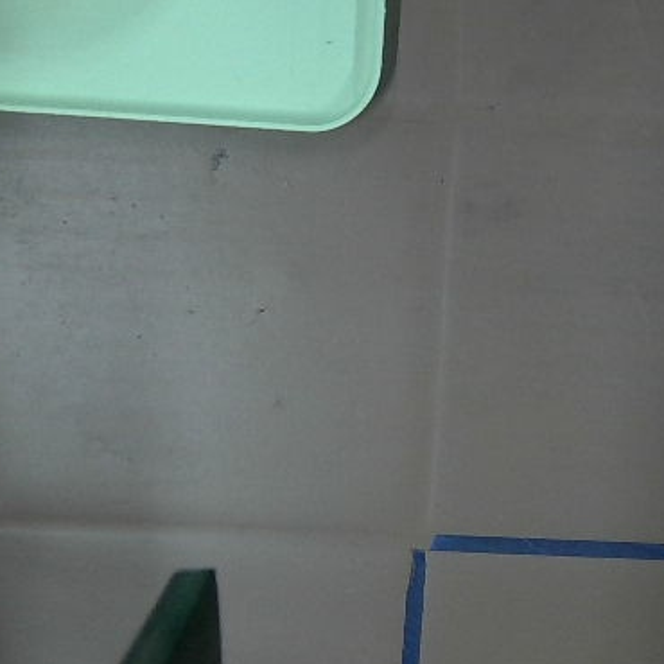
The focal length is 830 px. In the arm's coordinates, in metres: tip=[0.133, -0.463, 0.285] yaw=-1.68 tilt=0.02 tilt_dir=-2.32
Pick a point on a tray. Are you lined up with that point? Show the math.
Tray: pixel (232, 2)
Spot straight below the gripper: (423, 333)
Error right in the image ≈ -0.091 m
Error up in the image ≈ 0.170 m
Image right, in the arm's axes = (cos(yaw), sin(yaw)) = (cos(-1.68), sin(-1.68)) = (-0.109, -0.994)
Image up, in the arm's axes = (-sin(yaw), cos(yaw)) = (0.994, -0.109)
Move = error right * image right + error up * image up = -0.091 * (-0.109, -0.994) + 0.170 * (0.994, -0.109) = (0.179, 0.072) m
Target = tip + move = (0.133, -0.463) + (0.179, 0.072) = (0.312, -0.391) m
Length of the move = sqrt(0.179^2 + 0.072^2) = 0.193 m
Lined up (within 0.02 m)? 0.193 >= 0.02, so no
